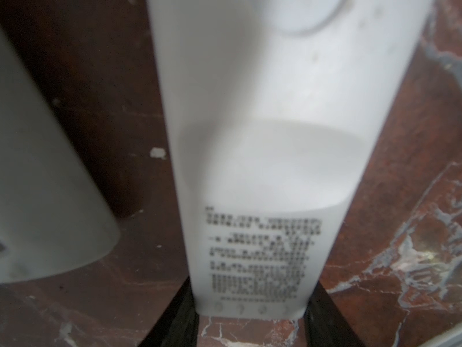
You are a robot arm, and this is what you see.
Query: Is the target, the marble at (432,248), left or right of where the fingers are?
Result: right
